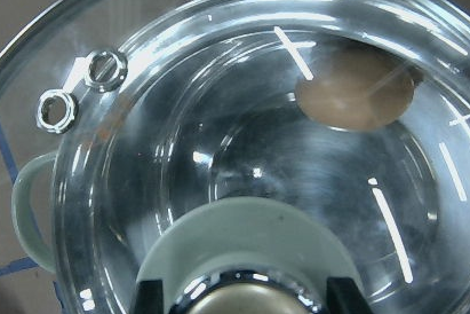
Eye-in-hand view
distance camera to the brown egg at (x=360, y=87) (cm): 22.2
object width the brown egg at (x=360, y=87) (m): 0.049
